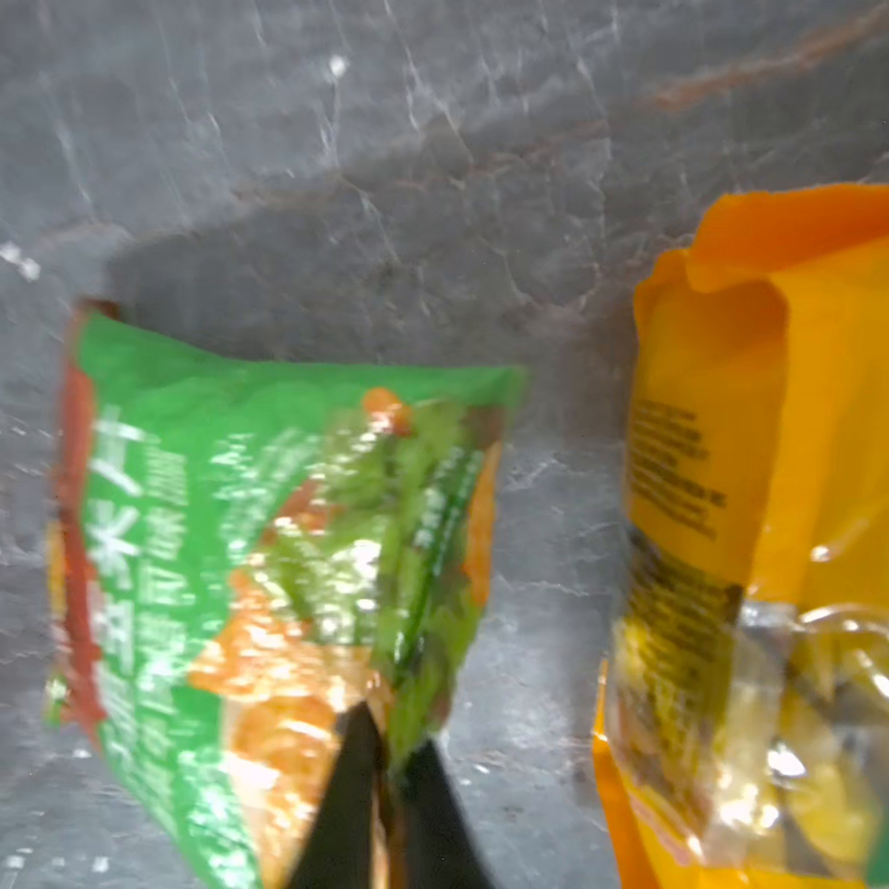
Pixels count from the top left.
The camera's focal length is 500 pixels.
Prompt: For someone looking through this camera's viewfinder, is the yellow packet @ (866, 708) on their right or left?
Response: right

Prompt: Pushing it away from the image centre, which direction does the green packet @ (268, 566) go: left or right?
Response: left

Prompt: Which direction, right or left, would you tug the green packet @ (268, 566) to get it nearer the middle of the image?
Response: right

